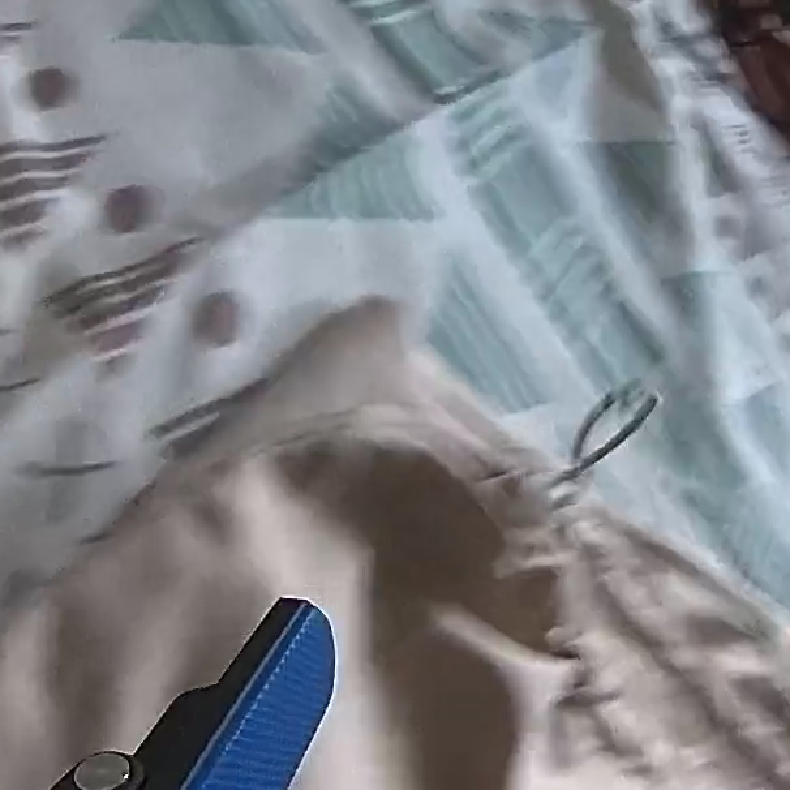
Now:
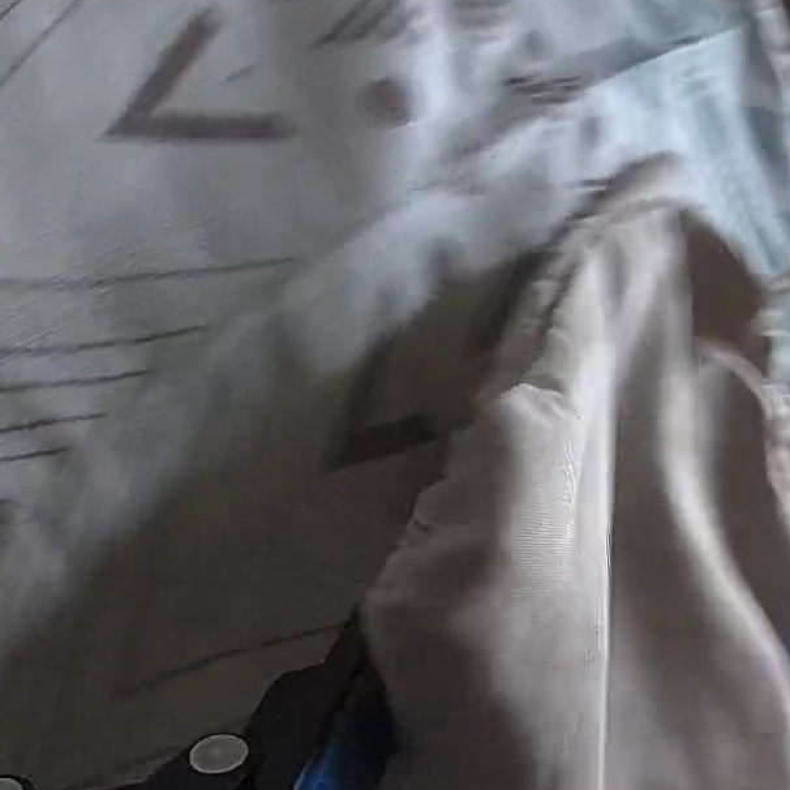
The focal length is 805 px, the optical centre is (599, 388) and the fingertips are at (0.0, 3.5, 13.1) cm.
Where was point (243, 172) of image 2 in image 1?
out of view
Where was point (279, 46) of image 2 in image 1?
out of view
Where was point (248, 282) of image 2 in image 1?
out of view
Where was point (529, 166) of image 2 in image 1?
[45, 447]
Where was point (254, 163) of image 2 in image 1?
out of view
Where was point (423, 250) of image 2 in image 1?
out of view
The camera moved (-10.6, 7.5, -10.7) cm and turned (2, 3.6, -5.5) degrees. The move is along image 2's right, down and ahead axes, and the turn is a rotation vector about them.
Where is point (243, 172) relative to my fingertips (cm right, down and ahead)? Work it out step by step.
Same point in image 1: out of view, so can't triangulate
Depth by eye: about 15.0 cm
Right of the camera: about -7.4 cm
Down from the camera: about -4.5 cm
Offset = (right, down, depth) - fingertips = (-7.4, -4.5, 15.0) - (0.0, 3.5, 13.1) = (-7.4, -8.0, 1.9) cm
Between the fingers? no
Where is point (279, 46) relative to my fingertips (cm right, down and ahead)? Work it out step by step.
Same point in image 1: out of view, so can't triangulate
Depth by eye: about 16.6 cm
Right of the camera: about -7.5 cm
Down from the camera: about -8.0 cm
Offset = (right, down, depth) - fingertips = (-7.5, -8.0, 16.6) - (0.0, 3.5, 13.1) = (-7.5, -11.5, 3.5) cm
Between the fingers? no
